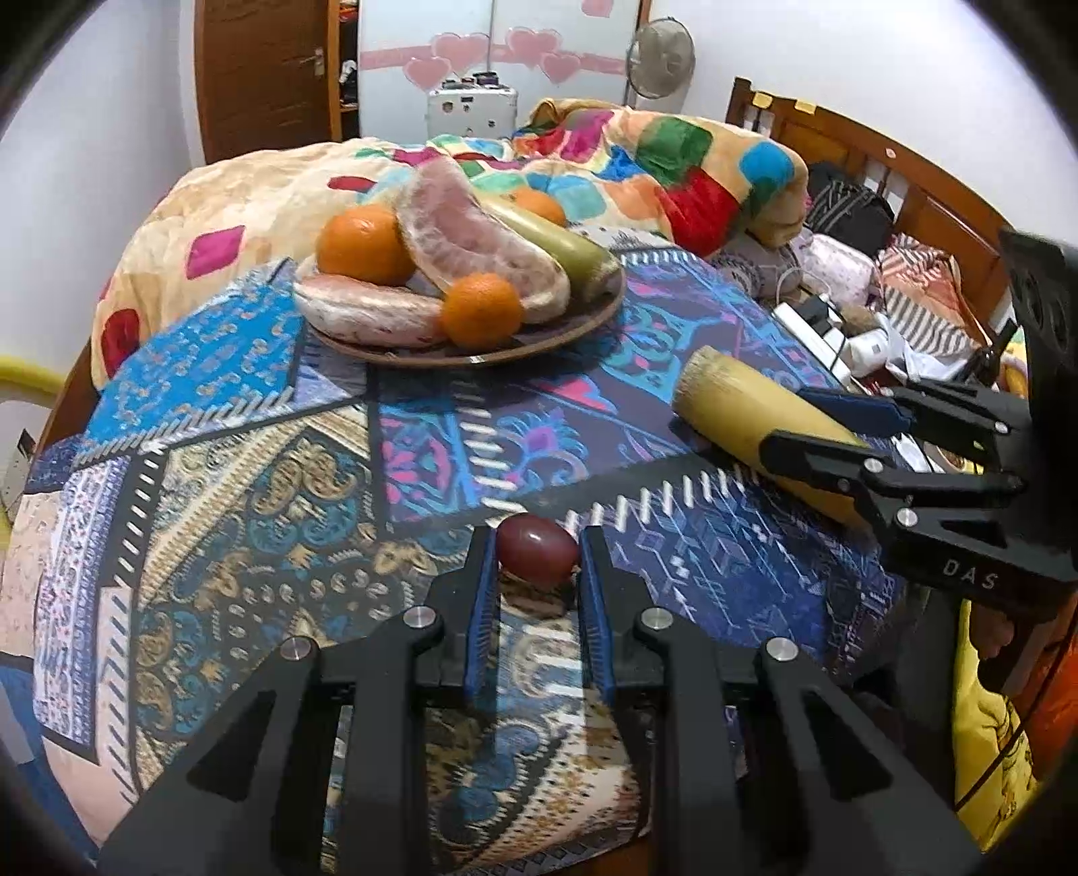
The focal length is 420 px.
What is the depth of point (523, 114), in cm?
156.8
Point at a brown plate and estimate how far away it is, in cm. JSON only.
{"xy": [593, 317], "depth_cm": 20.3}
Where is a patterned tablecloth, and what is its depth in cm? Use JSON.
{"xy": [270, 472], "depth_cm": 15.1}
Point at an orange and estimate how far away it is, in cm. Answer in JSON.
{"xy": [482, 307], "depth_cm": 17.4}
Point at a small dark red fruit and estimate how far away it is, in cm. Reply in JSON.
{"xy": [537, 550], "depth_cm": 11.0}
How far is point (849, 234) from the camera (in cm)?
71.7
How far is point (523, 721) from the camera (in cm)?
9.7
